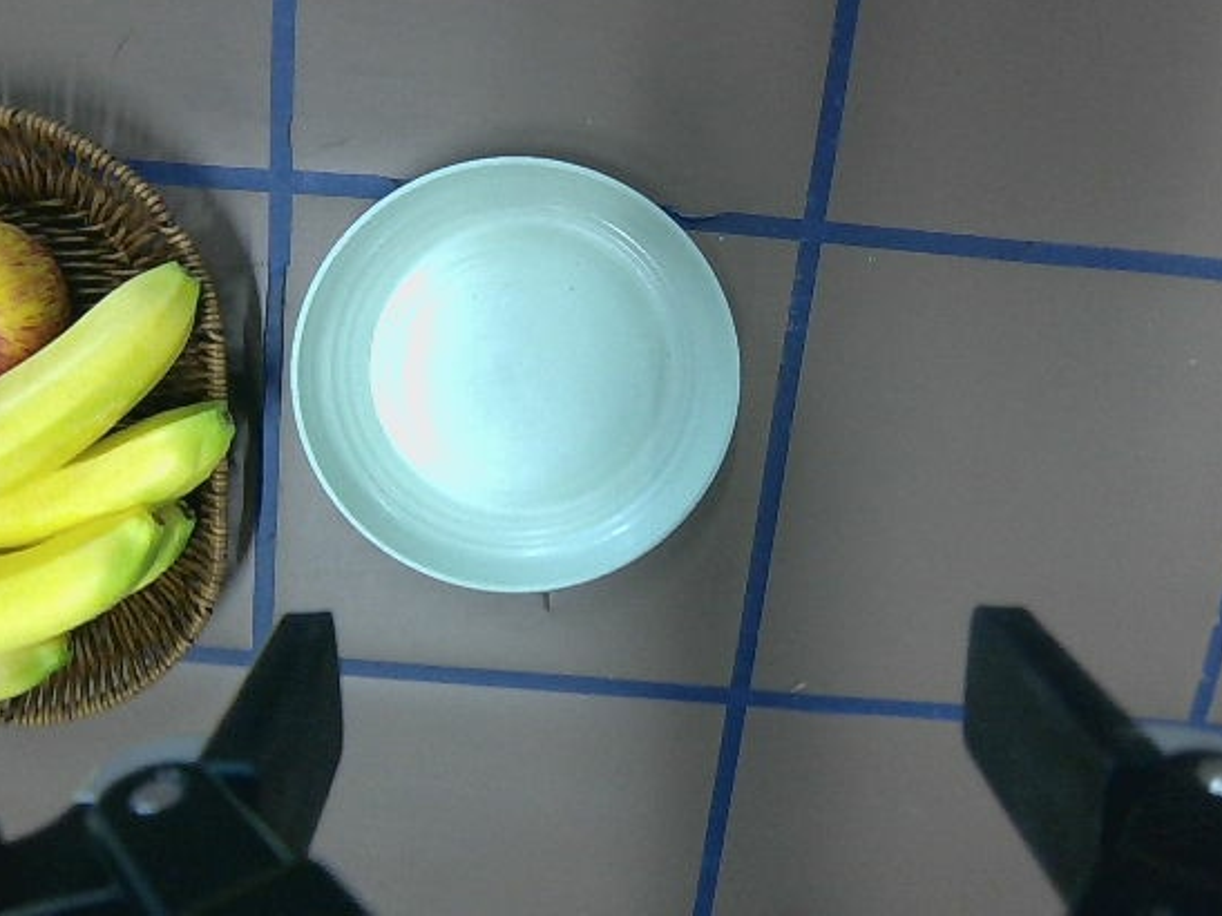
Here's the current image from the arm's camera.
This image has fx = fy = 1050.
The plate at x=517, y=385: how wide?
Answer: 19.6 cm.
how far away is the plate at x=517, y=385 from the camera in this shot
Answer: 48.0 cm.
